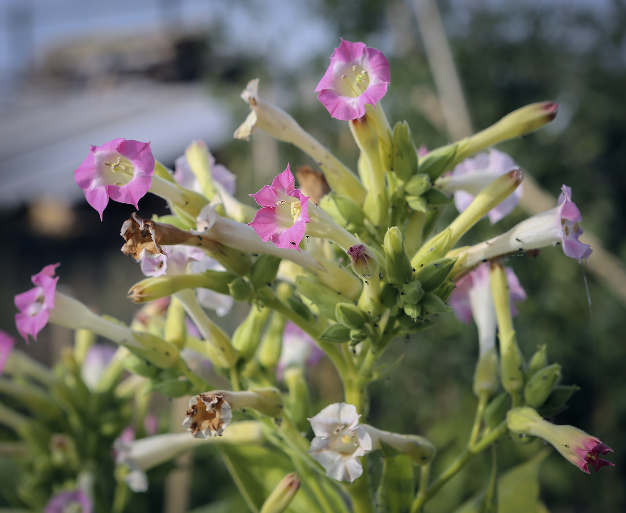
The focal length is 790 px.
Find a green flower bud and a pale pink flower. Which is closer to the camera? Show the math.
Green flower bud: at (403, 152), depth: about 28.1 cm
Pale pink flower: at (281, 212), depth: about 23.9 cm
Depths: 23.9 < 28.1
Closer: pale pink flower
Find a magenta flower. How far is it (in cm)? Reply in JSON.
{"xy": [561, 438], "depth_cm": 26.1}
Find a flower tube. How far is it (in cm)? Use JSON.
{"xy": [534, 235], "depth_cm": 27.3}
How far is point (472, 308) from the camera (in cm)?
32.6
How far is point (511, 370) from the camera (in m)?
0.29
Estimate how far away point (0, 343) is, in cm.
35.4
